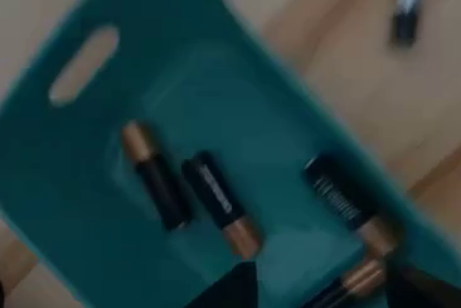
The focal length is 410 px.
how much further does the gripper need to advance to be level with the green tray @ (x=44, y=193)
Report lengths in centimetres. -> 4.7 centimetres
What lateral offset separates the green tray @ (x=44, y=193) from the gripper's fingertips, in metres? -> left by 0.100 metres
